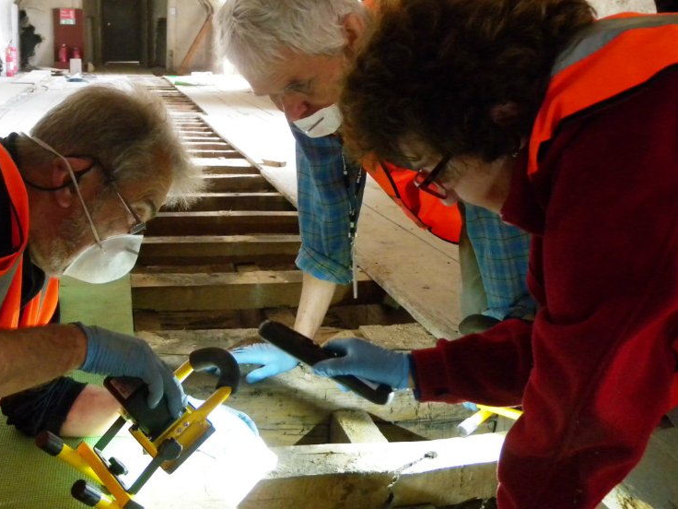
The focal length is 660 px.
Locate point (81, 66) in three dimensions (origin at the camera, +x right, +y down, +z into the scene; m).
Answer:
(-5.39, -3.92, 13.53)

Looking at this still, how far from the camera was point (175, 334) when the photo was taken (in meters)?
2.50

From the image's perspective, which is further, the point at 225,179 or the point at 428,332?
the point at 225,179

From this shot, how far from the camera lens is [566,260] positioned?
0.96 metres

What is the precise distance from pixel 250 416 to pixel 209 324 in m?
1.04

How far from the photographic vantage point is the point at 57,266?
1.45m

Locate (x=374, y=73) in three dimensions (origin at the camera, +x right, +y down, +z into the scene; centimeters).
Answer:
(5, -28, 103)

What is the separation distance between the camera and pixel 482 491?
187 centimetres

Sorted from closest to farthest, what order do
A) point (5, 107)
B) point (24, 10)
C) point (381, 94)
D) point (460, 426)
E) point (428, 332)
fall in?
point (381, 94)
point (460, 426)
point (428, 332)
point (5, 107)
point (24, 10)

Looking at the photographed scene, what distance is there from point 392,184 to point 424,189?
2.84ft

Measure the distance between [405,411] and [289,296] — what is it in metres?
0.93

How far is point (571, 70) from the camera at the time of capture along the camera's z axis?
0.94m

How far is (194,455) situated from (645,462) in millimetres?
1219

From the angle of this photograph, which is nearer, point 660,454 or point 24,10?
point 660,454

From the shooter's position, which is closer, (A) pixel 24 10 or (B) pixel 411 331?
(B) pixel 411 331

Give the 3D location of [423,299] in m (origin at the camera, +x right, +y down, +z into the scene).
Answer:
(0.34, 0.18, 2.76)

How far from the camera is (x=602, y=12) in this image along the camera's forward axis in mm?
4477

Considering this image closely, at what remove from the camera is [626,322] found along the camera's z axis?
3.06ft

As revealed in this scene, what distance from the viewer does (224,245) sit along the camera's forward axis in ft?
11.5

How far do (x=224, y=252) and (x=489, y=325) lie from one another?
176 cm

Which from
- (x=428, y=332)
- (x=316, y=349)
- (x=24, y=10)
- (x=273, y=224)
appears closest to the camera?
(x=316, y=349)

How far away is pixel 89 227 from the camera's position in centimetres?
141

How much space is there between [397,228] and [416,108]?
9.32 feet
